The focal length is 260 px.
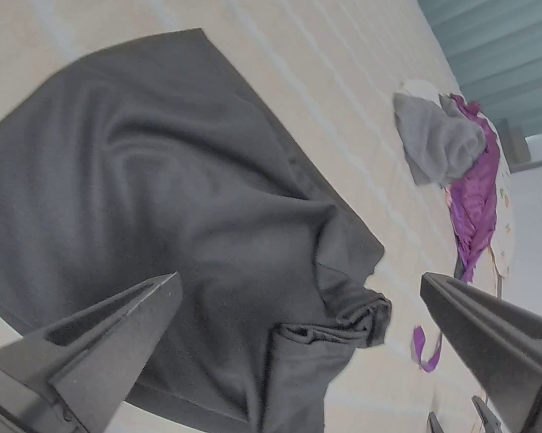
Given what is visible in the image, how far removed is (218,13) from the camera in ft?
0.589

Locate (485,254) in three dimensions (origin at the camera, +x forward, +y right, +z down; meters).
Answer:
(0.751, 0.738, 0.174)

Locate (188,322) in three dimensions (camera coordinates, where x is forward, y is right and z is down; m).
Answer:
(0.148, -0.047, 0.061)

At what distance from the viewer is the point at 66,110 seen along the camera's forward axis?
112 mm

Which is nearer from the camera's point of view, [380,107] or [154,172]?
[154,172]

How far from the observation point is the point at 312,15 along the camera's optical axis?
10.30 inches

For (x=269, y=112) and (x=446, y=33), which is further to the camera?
(x=446, y=33)

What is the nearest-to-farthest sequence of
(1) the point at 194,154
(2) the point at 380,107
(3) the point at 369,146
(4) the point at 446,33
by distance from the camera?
(1) the point at 194,154 → (3) the point at 369,146 → (2) the point at 380,107 → (4) the point at 446,33

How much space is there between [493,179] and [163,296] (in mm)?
667

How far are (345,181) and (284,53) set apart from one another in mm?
148

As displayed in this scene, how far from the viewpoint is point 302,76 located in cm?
24.0

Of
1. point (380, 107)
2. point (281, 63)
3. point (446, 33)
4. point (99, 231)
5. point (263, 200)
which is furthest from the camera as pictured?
point (446, 33)

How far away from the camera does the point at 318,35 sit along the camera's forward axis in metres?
0.264

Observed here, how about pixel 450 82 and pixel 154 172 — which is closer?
pixel 154 172

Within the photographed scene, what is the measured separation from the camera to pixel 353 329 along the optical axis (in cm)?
21.1

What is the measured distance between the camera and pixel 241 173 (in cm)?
17.7

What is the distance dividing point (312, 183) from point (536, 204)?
1.385 metres

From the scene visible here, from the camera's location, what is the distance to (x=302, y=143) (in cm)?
23.3

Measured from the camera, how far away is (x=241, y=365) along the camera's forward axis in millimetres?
166

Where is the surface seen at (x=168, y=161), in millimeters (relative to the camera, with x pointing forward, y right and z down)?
(147, -60, -30)

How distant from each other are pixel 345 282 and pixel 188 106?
18.2 centimetres

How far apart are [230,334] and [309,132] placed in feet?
0.603

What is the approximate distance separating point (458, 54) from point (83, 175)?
1.733 metres
